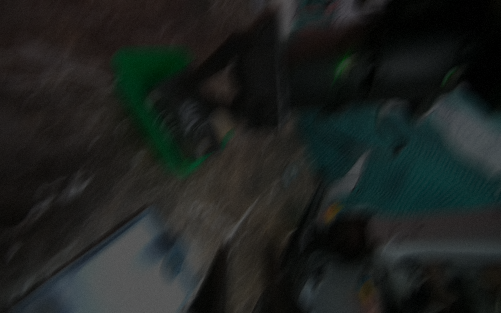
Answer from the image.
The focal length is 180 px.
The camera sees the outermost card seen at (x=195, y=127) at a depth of 7.5 in.
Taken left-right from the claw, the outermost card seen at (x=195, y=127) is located 2.0 in left.
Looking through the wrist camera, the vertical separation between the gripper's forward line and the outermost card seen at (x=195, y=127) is 0.9 in up.
